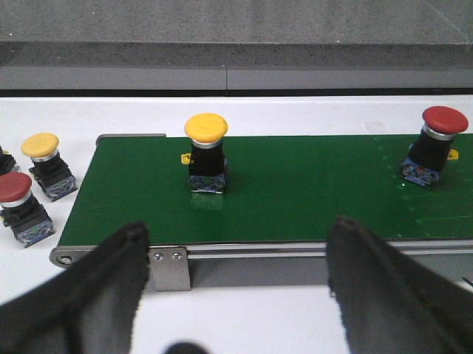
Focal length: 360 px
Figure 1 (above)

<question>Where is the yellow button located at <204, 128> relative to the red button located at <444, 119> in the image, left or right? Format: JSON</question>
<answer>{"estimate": "left"}</answer>
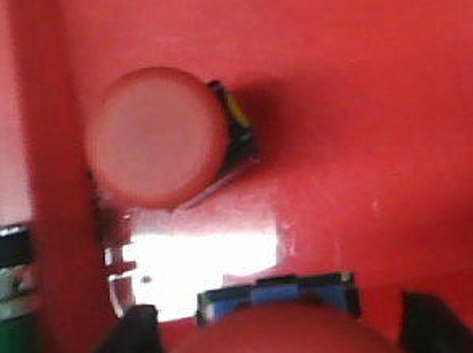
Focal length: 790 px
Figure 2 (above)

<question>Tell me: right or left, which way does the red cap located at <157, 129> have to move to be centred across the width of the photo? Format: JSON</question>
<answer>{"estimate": "right"}</answer>
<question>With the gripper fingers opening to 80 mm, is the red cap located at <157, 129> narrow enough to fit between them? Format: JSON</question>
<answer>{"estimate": true}</answer>
